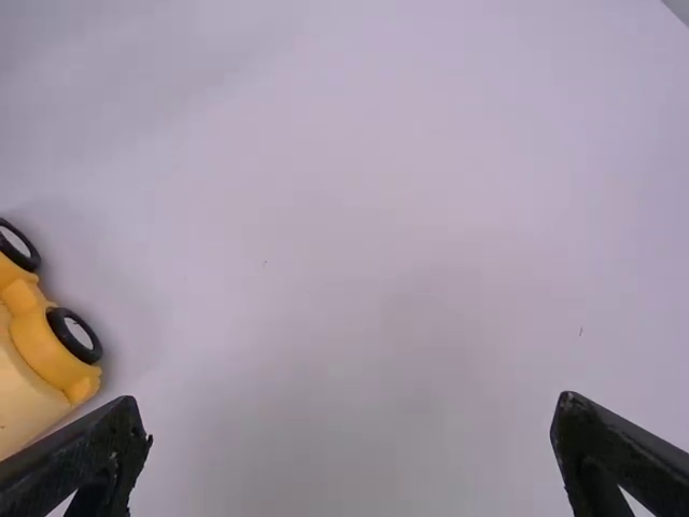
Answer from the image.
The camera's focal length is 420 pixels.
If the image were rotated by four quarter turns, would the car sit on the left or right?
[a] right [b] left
[b] left
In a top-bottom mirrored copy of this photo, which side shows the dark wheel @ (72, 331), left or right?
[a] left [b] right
[a] left
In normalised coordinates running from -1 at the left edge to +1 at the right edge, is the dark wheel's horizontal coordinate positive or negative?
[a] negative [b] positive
[a] negative
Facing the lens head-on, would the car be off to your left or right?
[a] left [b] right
[b] right
